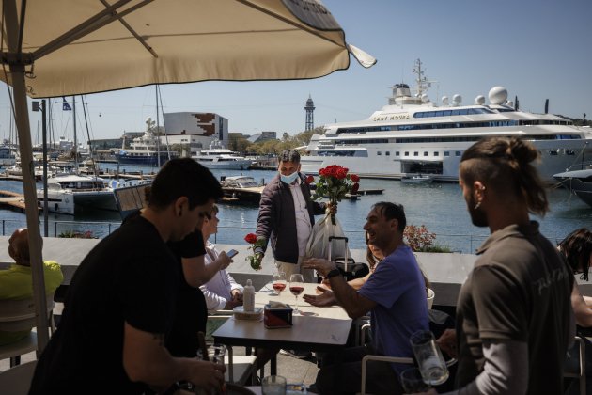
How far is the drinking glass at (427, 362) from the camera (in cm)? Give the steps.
Edge pixels: (420, 331), (438, 385)
Real size ≈ 17.2 cm
Size in the image = √((438 - 420)² + (385 - 331)²) = 57 px
Focal length ≈ 540 px
Distance from the camera = focal length × real size / size in the image = 540 × 17.2 / 57 = 162.9 cm
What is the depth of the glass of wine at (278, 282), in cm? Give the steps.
Edge pixels: (281, 272), (278, 294)
Real size ≈ 14.7 cm
Size in the image = √((281 - 278)² + (294 - 272)²) = 22 px
Distance from the camera = focal length × real size / size in the image = 540 × 14.7 / 22 = 360.8 cm
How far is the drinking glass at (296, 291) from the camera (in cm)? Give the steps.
Edge pixels: (296, 273), (296, 312)
Real size ≈ 23.2 cm
Size in the image = 312 - 273 = 39 px
Distance from the camera = focal length × real size / size in the image = 540 × 23.2 / 39 = 321.2 cm
